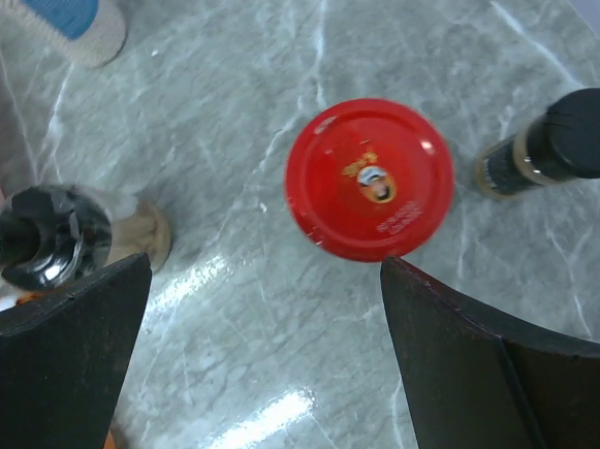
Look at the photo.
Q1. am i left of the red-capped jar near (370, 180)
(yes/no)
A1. Yes.

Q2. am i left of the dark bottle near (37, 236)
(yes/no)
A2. No.

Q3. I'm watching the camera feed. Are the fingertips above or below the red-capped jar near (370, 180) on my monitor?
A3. Below.

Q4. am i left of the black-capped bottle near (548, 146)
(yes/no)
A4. Yes.

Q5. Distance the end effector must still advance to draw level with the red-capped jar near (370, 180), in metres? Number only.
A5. 0.031

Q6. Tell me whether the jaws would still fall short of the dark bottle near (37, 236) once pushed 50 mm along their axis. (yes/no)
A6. No.

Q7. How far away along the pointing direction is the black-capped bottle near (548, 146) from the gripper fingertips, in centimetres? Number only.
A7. 6.0

